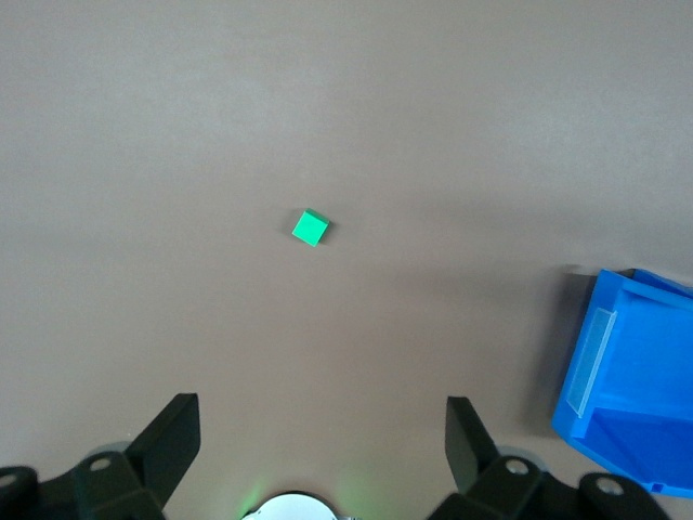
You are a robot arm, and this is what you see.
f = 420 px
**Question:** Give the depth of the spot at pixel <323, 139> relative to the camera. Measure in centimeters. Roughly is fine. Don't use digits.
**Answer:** Fifty-five centimetres

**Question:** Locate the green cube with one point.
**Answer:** <310, 228>

